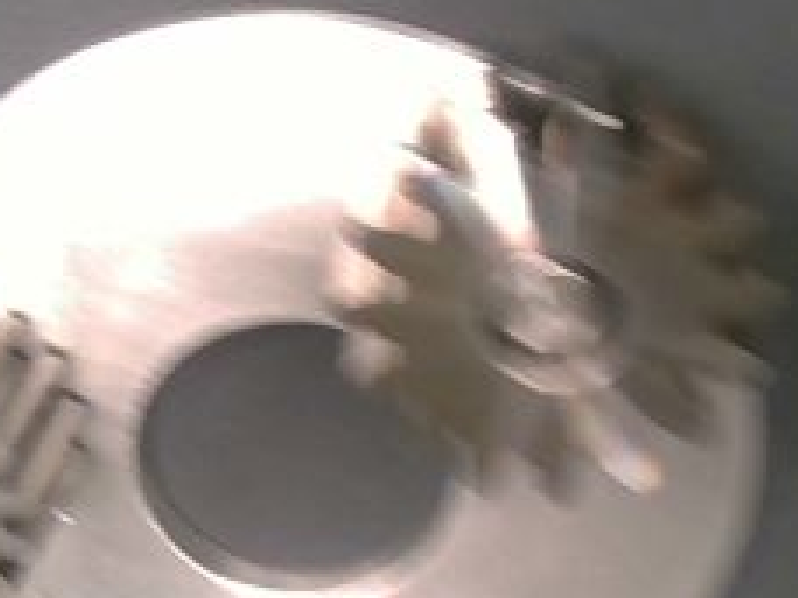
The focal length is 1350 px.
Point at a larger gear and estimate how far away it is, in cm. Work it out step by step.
Pixel: (565, 305)
Edge pixels: (415, 160), (713, 414)
Size in the image = sqrt((713 - 415)^2 + (414 - 160)^2) = 392 px
Real size ≈ 4.7 cm
Depth = focal length * real size / size in the image = 1350 * 4.7 / 392 = 16.2 cm
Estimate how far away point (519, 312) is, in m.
0.158
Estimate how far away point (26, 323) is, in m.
0.195
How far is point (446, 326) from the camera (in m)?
0.156
